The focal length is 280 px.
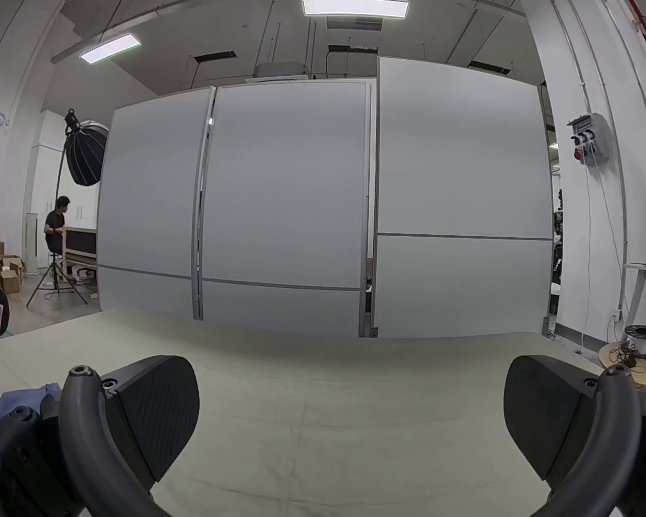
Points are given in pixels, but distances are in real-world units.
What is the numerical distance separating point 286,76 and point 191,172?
328.6 cm

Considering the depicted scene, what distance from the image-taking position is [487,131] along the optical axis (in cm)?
135.9

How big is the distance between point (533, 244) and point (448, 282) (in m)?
0.640

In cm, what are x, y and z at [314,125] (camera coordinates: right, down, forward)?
(-5.9, -75.9, 146.8)

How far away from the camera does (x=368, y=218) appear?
1486 millimetres

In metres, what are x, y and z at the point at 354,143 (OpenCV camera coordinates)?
(0.168, -0.644, 1.454)

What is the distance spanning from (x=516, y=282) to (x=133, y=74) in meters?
10.172

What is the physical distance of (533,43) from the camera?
3635 millimetres

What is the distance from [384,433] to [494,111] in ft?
5.930

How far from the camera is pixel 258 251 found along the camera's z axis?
1.547 metres

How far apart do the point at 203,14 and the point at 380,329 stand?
6.817 m

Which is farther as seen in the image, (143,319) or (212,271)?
(212,271)

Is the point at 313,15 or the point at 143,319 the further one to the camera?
the point at 313,15

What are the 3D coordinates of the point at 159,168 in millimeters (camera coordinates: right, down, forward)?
(-1096, -561, 1568)

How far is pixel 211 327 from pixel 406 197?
1.179 metres

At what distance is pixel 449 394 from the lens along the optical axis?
63.6 cm

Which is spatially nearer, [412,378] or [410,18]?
[412,378]

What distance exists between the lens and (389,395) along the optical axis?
0.662 m

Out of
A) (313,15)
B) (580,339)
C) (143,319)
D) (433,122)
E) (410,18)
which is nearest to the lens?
(143,319)

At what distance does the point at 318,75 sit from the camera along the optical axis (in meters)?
6.447

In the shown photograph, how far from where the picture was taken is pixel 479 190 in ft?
4.569

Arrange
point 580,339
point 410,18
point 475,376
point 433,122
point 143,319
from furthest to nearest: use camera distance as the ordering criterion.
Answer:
point 410,18, point 580,339, point 433,122, point 143,319, point 475,376

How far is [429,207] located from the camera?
4.681ft
